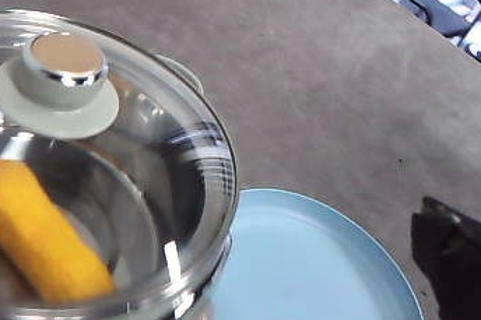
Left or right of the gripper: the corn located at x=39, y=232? Left
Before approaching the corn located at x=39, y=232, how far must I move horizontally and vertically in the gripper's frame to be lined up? 0.096 m left; 0.133 m down
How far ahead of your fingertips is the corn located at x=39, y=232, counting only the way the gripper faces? About 0.201 m
